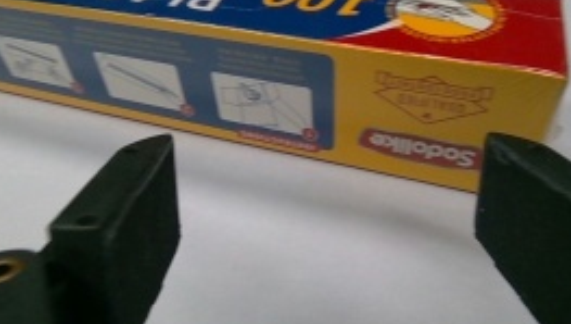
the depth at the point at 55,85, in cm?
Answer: 20.9 cm.
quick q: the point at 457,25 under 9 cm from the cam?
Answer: Nope.
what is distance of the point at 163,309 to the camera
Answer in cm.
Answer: 15.2 cm.
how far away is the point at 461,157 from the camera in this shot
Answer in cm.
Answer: 16.4 cm.
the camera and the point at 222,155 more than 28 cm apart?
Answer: Nope.
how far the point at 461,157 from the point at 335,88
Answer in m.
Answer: 0.050 m.
